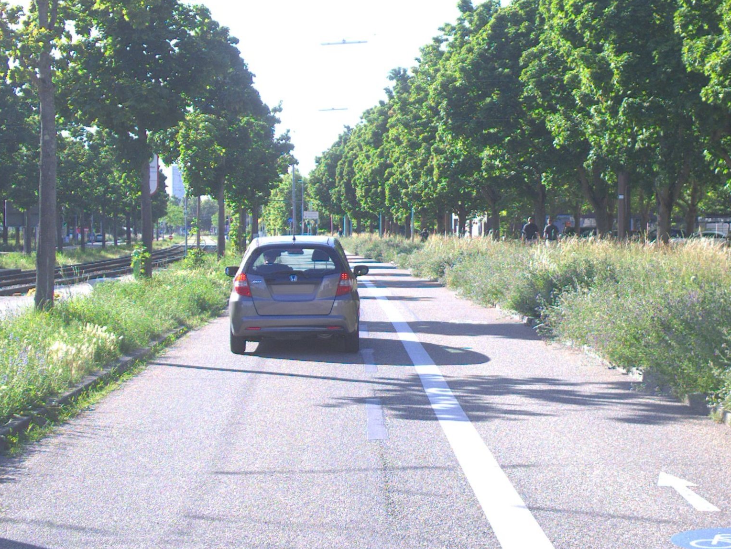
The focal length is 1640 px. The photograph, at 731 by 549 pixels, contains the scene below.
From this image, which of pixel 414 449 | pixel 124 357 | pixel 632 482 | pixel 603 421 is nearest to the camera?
pixel 632 482

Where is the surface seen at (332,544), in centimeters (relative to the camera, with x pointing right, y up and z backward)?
(-17, -136, -832)

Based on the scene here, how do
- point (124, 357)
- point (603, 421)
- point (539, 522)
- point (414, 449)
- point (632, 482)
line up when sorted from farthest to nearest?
point (124, 357), point (603, 421), point (414, 449), point (632, 482), point (539, 522)

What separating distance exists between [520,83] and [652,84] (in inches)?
895

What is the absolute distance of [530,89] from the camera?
209ft

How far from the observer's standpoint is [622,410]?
14.1m

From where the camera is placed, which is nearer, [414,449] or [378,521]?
[378,521]

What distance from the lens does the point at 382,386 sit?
657 inches

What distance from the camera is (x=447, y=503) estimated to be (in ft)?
31.2

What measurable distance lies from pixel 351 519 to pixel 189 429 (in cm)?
445

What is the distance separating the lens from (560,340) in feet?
70.8

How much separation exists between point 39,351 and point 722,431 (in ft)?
20.1

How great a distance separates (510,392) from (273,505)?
6.58 m

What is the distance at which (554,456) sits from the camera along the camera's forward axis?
11287 mm

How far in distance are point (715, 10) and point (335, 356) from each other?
16137mm

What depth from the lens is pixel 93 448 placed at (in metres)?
12.1

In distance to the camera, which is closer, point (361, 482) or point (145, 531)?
point (145, 531)

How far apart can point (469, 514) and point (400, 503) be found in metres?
0.61

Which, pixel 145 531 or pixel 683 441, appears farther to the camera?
pixel 683 441

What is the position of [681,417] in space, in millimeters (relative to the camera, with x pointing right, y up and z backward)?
(2611, -1174, -13551)

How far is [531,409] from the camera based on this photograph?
46.7ft

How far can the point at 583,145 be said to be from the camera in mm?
64273

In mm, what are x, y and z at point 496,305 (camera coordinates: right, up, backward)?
(2636, -617, -32774)
